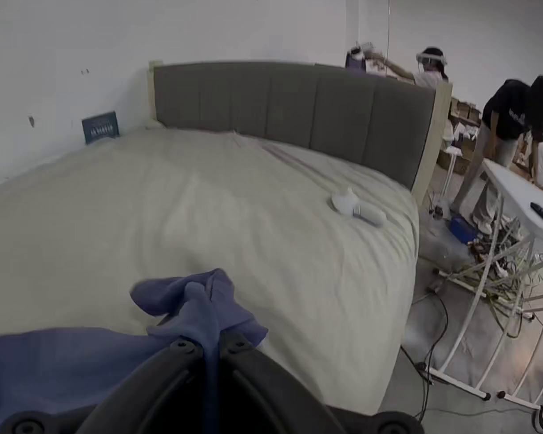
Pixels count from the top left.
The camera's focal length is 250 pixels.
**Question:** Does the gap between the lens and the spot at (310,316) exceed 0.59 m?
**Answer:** no

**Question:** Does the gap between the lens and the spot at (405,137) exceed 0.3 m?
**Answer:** yes

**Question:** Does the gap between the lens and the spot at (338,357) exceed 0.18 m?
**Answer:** yes

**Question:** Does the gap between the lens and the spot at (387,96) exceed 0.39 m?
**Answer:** yes

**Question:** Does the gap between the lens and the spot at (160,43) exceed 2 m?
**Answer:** no

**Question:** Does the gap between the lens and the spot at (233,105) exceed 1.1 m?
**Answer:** no

